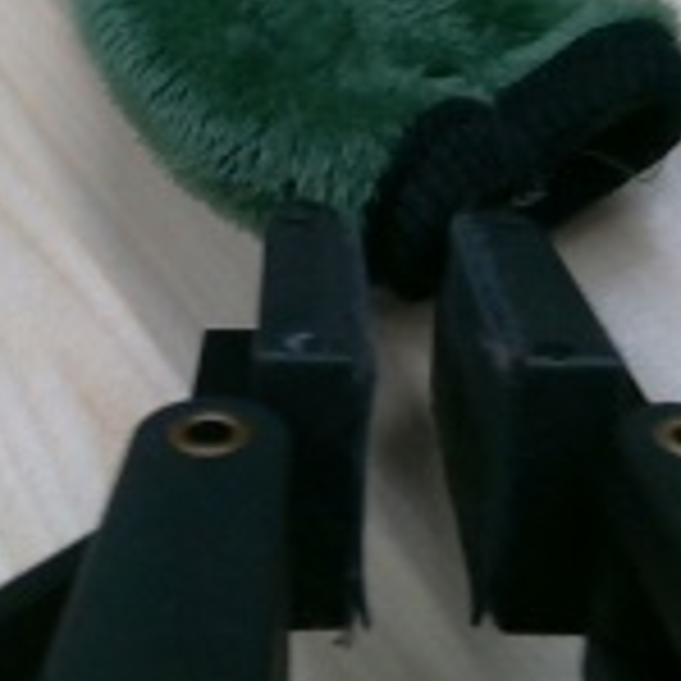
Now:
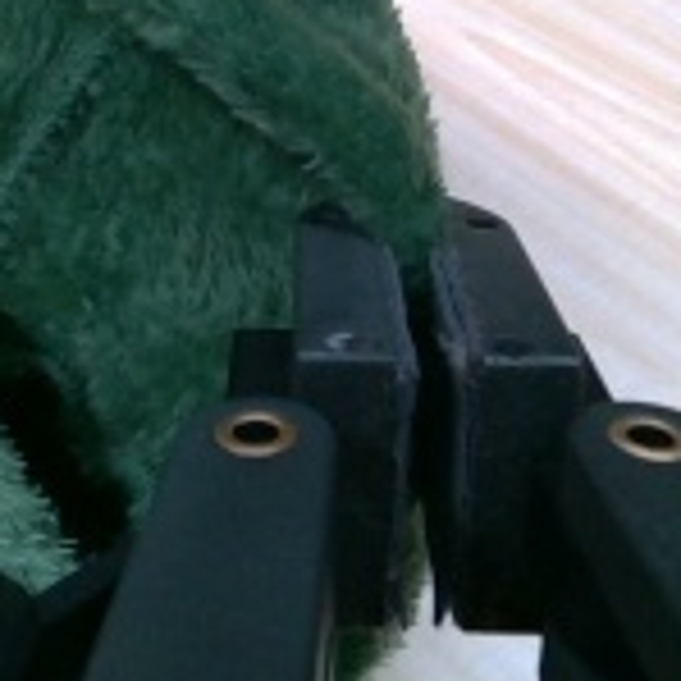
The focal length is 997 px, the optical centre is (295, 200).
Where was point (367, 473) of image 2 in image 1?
on the gripper
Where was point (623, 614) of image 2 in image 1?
on the gripper
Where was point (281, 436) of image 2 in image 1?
on the gripper
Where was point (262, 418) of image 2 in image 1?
on the gripper
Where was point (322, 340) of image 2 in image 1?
on the gripper
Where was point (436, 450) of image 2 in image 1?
on the gripper
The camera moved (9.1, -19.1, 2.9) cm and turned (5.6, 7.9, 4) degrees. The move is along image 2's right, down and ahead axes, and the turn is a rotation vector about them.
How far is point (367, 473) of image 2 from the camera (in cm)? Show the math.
Match in image 1: it moves with the camera, so can't triangulate
Depth ≈ 7.5 cm
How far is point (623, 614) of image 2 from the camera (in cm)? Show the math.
Match in image 1: it moves with the camera, so can't triangulate
Depth ≈ 5.8 cm
